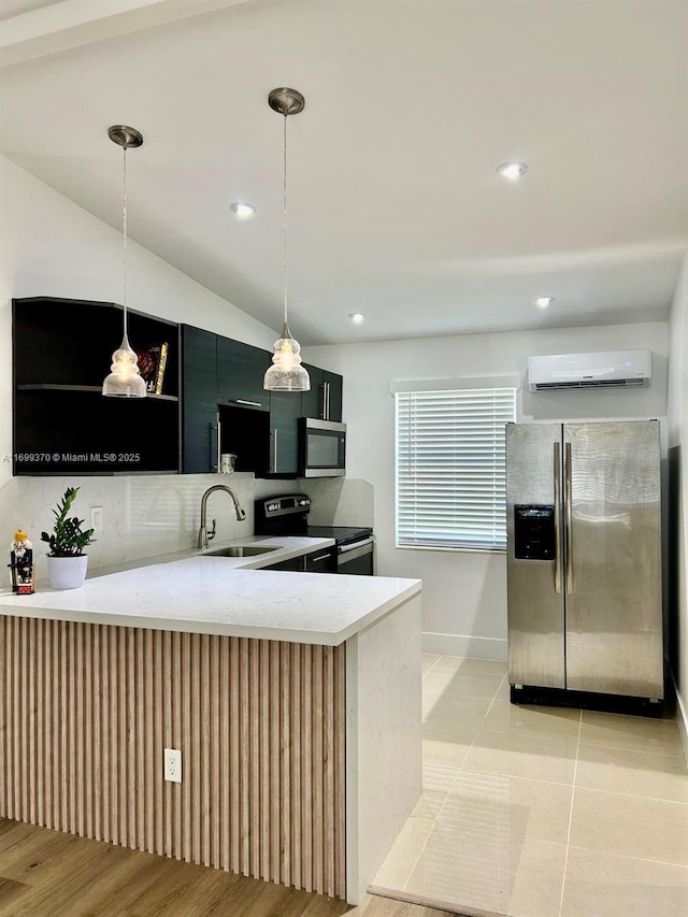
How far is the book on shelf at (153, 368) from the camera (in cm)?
332.6
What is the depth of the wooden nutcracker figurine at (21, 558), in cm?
260.7
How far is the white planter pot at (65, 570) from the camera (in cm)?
270.9
